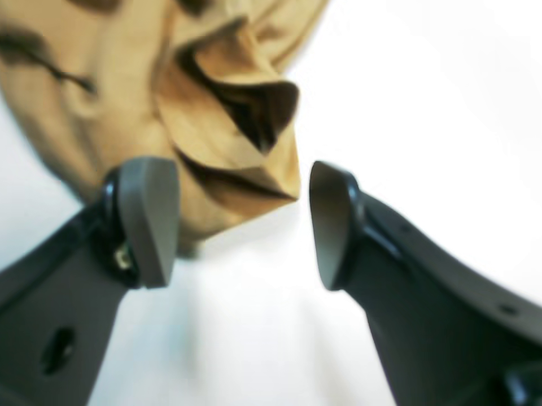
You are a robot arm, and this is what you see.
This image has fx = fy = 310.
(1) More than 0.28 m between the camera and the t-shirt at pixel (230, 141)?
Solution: no
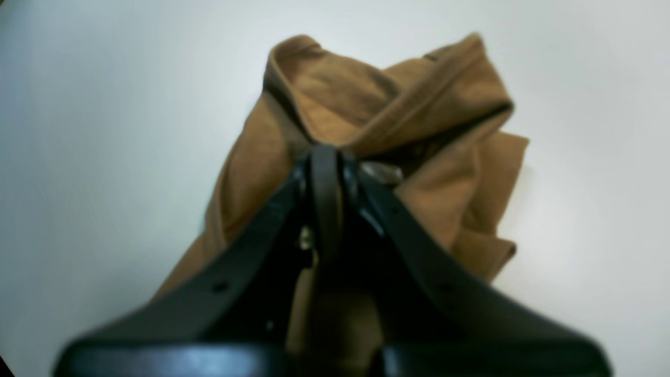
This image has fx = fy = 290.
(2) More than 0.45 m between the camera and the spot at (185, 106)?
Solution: no
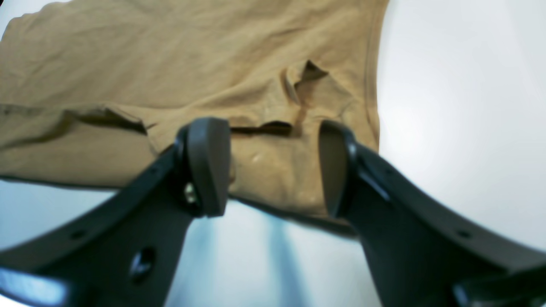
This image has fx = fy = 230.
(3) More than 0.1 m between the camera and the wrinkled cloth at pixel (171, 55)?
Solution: yes
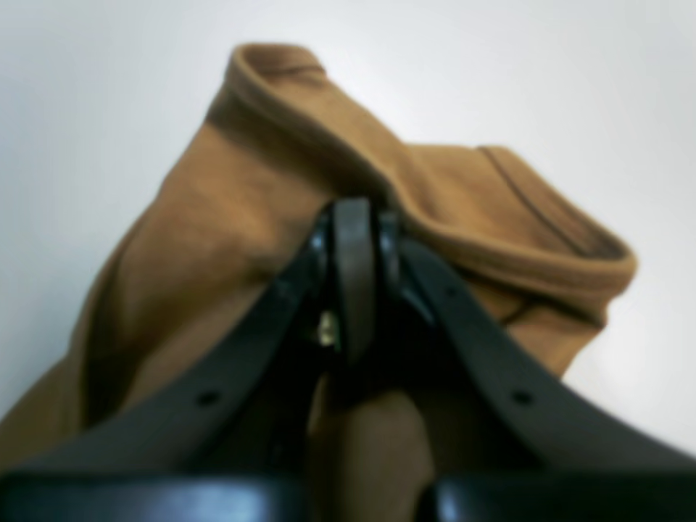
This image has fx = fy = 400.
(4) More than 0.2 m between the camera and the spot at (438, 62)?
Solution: no
